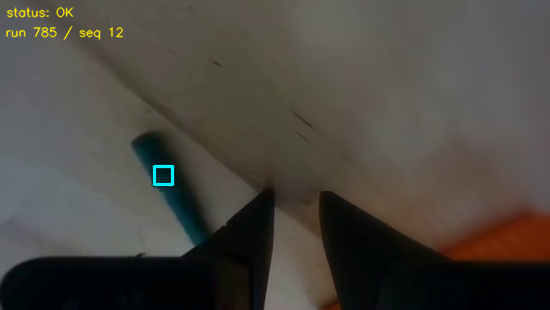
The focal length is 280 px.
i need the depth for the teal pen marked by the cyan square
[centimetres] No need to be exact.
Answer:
approx. 10 cm
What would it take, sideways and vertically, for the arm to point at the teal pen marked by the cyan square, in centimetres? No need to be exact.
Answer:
5 cm left, then 2 cm up
